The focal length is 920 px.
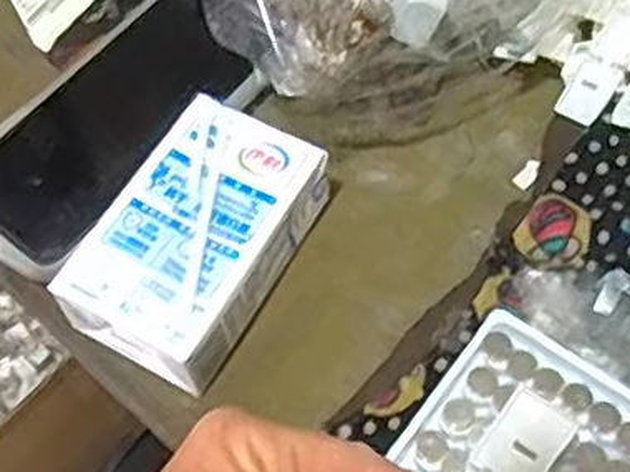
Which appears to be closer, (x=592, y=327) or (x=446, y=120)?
(x=592, y=327)

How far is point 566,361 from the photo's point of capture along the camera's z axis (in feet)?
1.156

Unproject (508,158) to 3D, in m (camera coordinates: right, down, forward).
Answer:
(0.089, -0.036, 0.427)

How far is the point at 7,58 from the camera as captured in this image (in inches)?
18.16

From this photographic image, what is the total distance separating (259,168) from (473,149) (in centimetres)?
11.0

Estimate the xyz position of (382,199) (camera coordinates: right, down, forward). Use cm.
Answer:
(3.0, -1.7, 41.8)

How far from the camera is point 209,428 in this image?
0.276 m

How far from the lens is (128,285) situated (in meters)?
0.354

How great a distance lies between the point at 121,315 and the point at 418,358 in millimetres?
118

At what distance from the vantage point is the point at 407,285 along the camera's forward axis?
395mm

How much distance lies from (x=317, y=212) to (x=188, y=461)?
160 mm

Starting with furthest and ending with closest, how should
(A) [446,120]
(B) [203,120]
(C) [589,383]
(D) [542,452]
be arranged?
(A) [446,120], (B) [203,120], (C) [589,383], (D) [542,452]

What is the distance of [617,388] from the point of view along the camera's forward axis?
0.347m

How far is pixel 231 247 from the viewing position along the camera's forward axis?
0.361 meters

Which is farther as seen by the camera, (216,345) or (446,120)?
(446,120)

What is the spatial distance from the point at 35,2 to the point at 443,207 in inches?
8.83

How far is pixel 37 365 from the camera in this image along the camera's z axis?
0.901m

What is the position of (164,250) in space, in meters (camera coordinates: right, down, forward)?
(-0.059, 0.006, 0.361)

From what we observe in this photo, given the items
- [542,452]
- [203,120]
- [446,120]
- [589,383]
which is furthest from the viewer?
[446,120]

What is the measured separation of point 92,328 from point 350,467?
143 millimetres

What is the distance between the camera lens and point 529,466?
263 millimetres

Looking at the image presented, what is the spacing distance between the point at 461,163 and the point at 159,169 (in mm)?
140
